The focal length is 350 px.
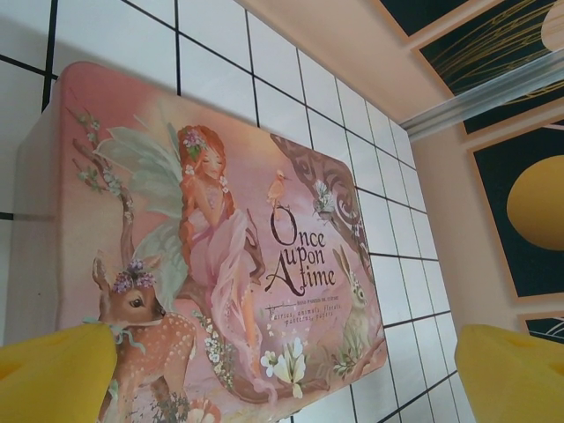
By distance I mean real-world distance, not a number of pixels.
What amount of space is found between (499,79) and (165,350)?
0.810 m

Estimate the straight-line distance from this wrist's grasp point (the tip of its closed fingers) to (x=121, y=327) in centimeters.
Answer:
7.7

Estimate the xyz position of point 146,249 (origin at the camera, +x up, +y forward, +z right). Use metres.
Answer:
(-0.016, 0.153, -0.059)

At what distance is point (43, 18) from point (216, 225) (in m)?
0.195

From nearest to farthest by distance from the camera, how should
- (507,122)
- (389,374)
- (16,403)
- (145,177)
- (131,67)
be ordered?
(16,403)
(145,177)
(131,67)
(389,374)
(507,122)

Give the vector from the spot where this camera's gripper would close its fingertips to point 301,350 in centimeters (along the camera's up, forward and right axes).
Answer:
(-4.9, 11.8, 1.2)

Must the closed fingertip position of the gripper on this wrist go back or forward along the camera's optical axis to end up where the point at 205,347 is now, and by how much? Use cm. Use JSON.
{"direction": "forward", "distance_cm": 6.8}

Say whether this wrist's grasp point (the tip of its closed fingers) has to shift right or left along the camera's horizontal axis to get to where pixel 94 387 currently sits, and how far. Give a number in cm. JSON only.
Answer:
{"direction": "left", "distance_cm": 4.8}

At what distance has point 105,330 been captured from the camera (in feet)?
0.299

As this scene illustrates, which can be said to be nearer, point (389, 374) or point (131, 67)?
point (131, 67)

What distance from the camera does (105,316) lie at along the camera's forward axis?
132 millimetres

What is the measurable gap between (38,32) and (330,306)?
0.272 meters

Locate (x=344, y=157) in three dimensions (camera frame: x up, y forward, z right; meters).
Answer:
(0.083, 0.517, 0.095)

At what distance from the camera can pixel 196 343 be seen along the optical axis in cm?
15.9

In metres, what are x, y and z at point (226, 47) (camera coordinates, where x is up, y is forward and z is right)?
(0.181, 0.378, -0.059)

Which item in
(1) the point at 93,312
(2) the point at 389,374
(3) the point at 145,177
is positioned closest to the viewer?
(1) the point at 93,312

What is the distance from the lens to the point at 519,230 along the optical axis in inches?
26.38

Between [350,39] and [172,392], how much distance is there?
0.561 metres

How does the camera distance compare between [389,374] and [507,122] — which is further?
[507,122]

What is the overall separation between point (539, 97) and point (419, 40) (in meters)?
0.303

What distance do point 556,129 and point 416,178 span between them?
26.3 cm

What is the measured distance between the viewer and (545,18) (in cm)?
56.1

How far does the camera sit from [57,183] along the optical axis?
0.448 feet

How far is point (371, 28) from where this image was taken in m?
0.537

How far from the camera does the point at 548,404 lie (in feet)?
0.208

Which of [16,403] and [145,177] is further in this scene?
[145,177]

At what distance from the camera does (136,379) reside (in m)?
0.134
